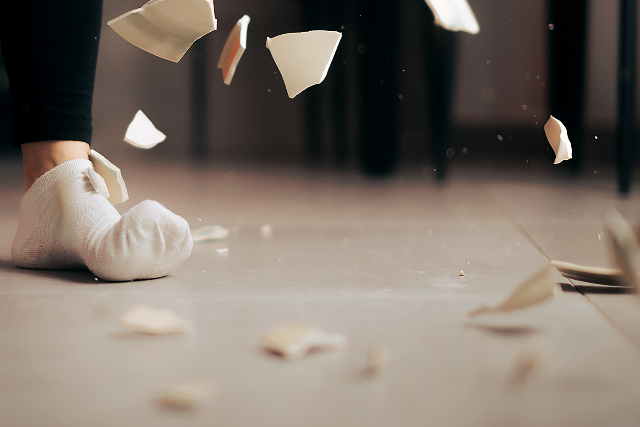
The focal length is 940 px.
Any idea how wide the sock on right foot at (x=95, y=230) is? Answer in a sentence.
The true width of the sock on right foot at (x=95, y=230) is 102 mm.
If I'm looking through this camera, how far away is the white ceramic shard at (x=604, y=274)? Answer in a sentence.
The white ceramic shard at (x=604, y=274) lies at roughly 878 mm from the camera.
